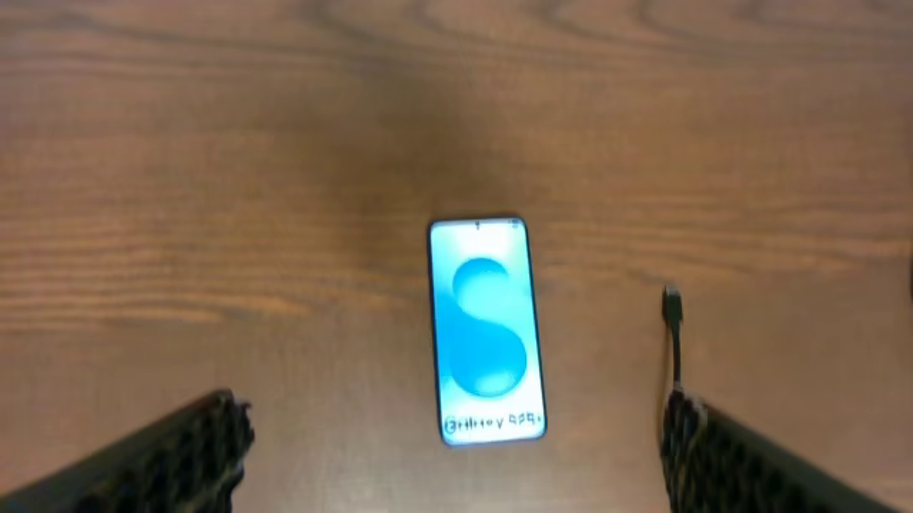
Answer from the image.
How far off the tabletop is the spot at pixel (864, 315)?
0.0 centimeters.
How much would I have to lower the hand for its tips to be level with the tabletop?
24.1 centimeters.
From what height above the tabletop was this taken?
34.1 centimeters.
